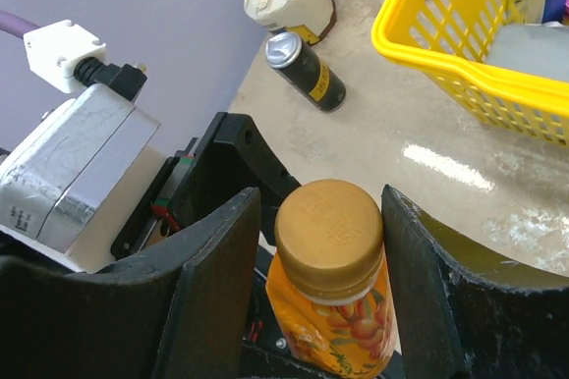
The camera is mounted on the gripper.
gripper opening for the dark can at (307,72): 5.1 centimetres
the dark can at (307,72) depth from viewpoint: 52.1 centimetres
